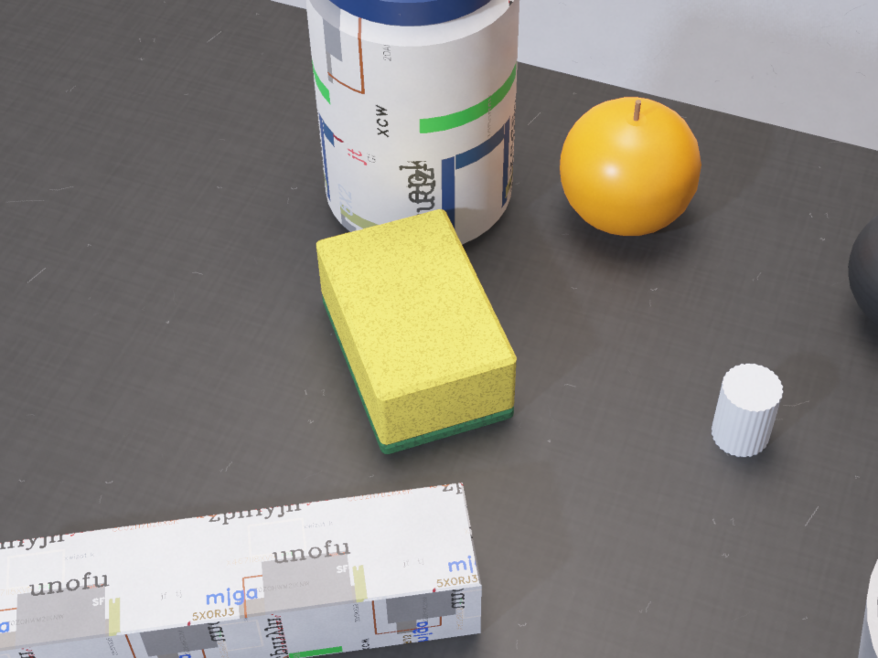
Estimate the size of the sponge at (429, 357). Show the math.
Physical size ≈ 9.5 cm
Opposite edges: (378, 225), (459, 433)
Size in pixels = √((459 - 378)² + (433 - 225)²) = 223 px
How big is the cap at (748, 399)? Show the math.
Physical size ≈ 3.8 cm
Opposite edges: (733, 454), (758, 365)
Size in pixels = √((758 - 733)² + (454 - 365)²) = 92 px
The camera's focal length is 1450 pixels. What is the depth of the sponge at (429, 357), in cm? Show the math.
Distance = focal length · physical size / size in pixels = 1450 · 9.5 / 223 = 61.8 cm
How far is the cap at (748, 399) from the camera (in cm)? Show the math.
Distance = focal length · physical size / size in pixels = 1450 · 3.8 / 92 = 59.9 cm
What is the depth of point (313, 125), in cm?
70.6
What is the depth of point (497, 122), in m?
0.607
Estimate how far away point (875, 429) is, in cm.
58.9
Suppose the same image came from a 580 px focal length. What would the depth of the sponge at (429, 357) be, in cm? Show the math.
Distance = focal length · physical size / size in pixels = 580 · 9.5 / 223 = 24.7 cm
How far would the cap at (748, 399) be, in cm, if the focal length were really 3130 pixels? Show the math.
Distance = focal length · physical size / size in pixels = 3130 · 3.8 / 92 = 129.3 cm
